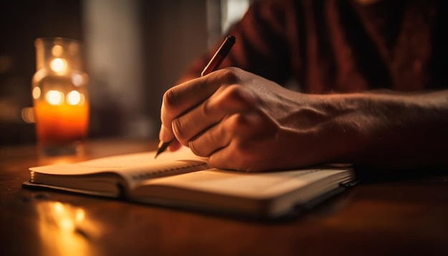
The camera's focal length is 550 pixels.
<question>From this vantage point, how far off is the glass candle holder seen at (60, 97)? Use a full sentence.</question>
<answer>Measured from the camera, the glass candle holder seen at (60, 97) is 72.8 cm away.</answer>
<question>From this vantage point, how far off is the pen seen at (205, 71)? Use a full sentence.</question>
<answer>Measured from the camera, the pen seen at (205, 71) is 48.2 cm away.</answer>
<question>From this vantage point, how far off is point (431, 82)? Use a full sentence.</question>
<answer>Measured from the camera, point (431, 82) is 73.6 cm away.</answer>
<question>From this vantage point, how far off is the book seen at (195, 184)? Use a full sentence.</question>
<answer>Measured from the camera, the book seen at (195, 184) is 36.3 cm away.</answer>
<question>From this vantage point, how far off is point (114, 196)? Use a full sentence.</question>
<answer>Measured from the camera, point (114, 196) is 39.6 cm away.</answer>
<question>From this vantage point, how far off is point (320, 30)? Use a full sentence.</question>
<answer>Measured from the camera, point (320, 30) is 86.3 cm away.</answer>
